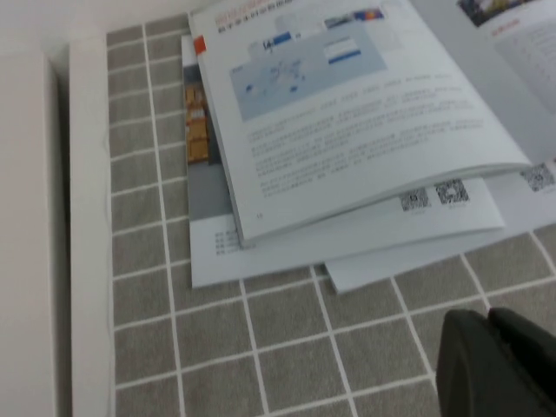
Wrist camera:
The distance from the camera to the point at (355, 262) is 35.7 cm.
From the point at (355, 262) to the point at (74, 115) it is 30.3 cm.
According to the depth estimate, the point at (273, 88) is 43.8 cm from the camera.
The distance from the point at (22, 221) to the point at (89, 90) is 15.2 cm.
